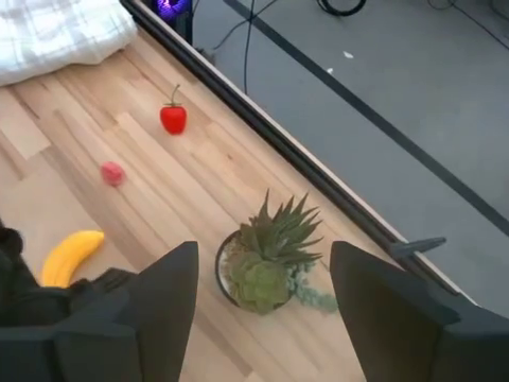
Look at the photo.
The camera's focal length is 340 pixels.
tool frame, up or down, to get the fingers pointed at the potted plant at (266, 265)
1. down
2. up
1
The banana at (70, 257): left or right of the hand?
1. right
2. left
2
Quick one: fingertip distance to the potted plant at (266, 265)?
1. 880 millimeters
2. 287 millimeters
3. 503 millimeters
2
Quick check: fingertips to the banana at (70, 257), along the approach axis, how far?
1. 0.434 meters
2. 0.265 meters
2
